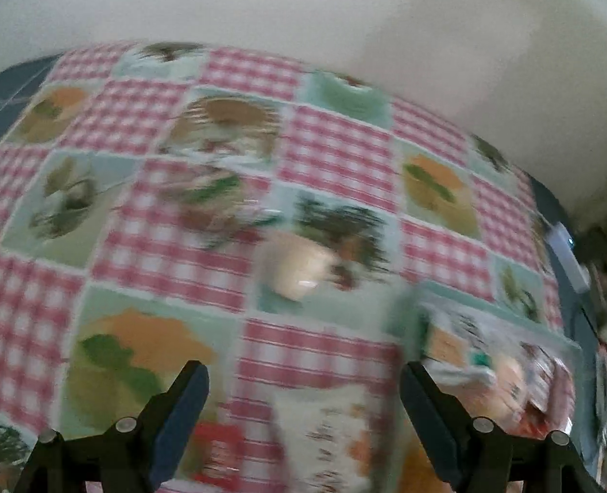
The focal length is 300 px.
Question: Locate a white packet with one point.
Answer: (328,443)

